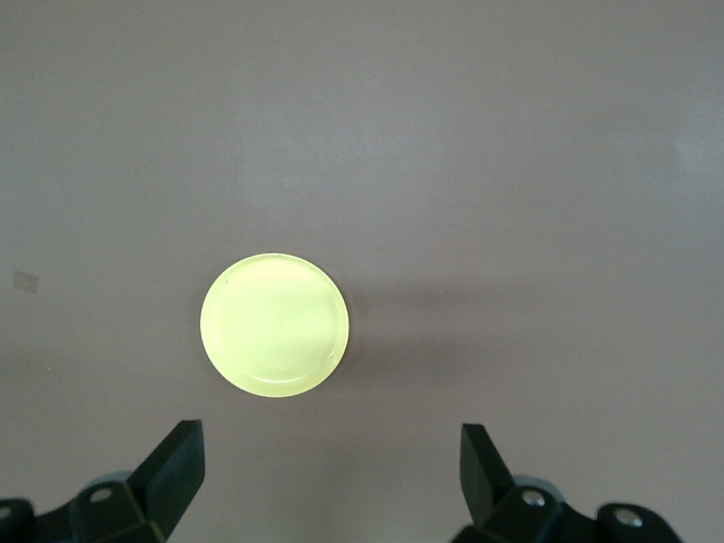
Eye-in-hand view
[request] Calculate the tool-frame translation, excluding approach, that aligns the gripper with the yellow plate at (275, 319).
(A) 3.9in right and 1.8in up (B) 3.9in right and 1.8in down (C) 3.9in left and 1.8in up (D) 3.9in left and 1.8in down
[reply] D
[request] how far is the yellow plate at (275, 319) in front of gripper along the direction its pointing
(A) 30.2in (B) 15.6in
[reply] B
